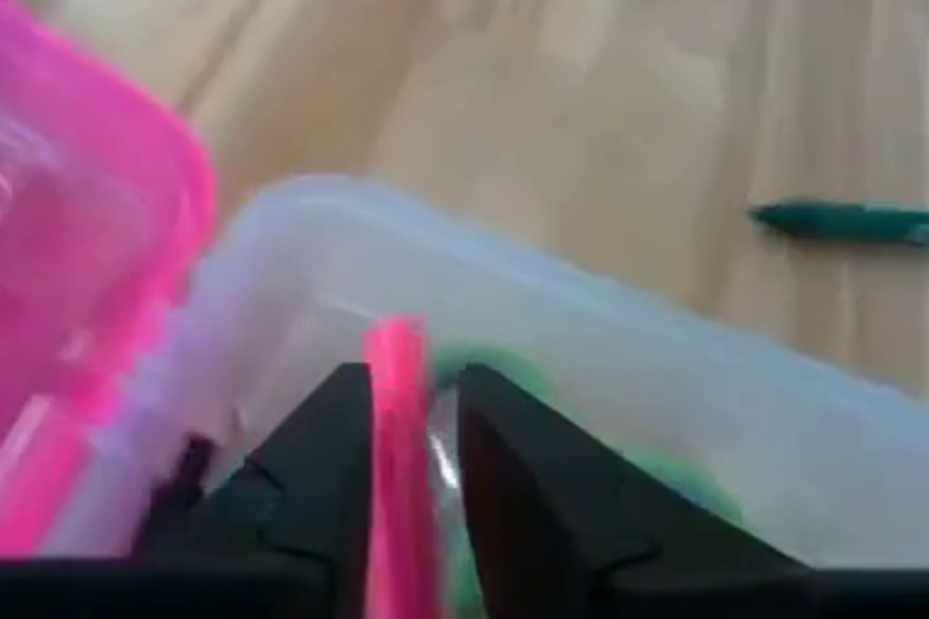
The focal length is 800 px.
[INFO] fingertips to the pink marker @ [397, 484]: 12 mm.
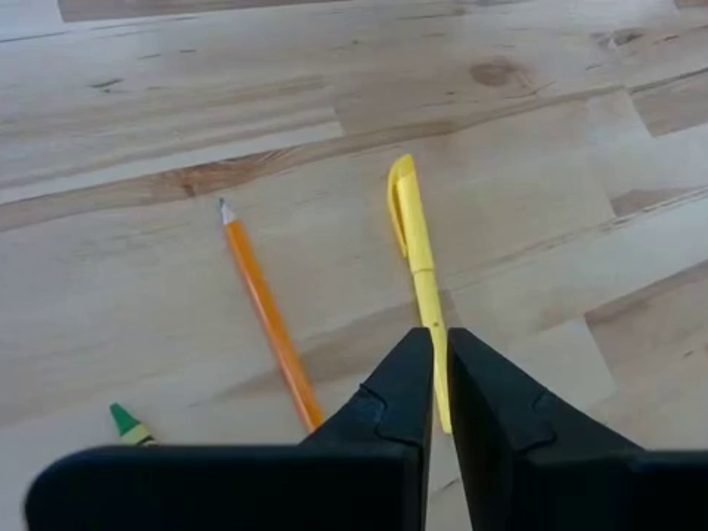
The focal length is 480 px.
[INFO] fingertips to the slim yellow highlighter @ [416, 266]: 129 mm.
